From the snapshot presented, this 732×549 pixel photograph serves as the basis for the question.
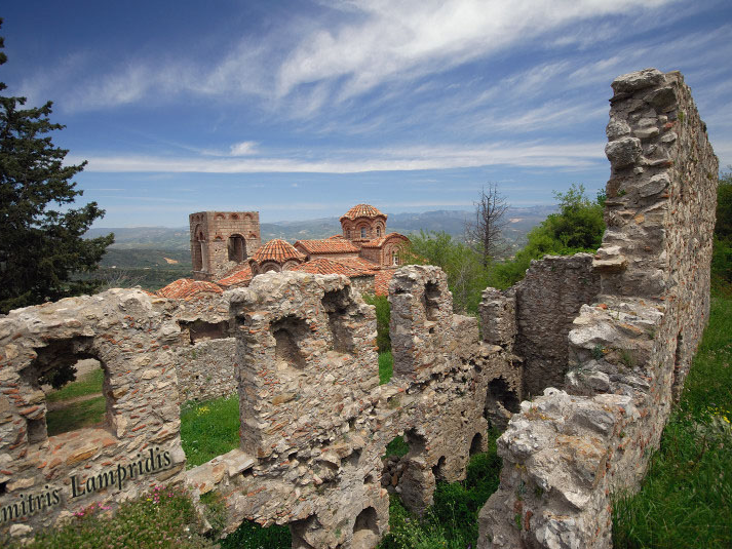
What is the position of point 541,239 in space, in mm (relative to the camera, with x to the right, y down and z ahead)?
(9961, -1983, 21262)

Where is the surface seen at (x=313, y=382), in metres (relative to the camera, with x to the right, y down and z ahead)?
(-0.84, 1.72, 5.93)

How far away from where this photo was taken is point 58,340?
13.2 ft

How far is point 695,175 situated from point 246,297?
27.2ft

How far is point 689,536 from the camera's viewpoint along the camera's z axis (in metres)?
2.88

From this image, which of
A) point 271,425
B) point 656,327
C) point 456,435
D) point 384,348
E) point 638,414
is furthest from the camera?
point 384,348

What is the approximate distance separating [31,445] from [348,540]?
5.08 meters

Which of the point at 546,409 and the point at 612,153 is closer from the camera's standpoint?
the point at 546,409

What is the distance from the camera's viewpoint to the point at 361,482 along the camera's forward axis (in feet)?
22.5

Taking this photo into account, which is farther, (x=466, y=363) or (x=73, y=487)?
(x=466, y=363)

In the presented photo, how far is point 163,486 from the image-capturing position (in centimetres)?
459

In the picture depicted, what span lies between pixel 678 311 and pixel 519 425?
167 inches

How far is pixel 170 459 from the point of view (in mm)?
4802

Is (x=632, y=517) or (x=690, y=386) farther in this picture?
(x=690, y=386)

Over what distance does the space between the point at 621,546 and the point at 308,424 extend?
4.05 m

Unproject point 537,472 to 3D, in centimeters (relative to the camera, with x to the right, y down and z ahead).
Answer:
(137, 159, 300)

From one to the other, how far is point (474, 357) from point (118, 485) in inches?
333

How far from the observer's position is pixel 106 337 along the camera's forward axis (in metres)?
4.37

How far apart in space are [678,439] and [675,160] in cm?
371

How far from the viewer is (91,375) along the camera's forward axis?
702 inches

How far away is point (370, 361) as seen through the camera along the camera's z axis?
23.0ft

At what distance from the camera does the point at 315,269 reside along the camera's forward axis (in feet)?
69.6

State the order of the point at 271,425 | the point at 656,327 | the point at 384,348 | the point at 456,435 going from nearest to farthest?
the point at 656,327 < the point at 271,425 < the point at 456,435 < the point at 384,348
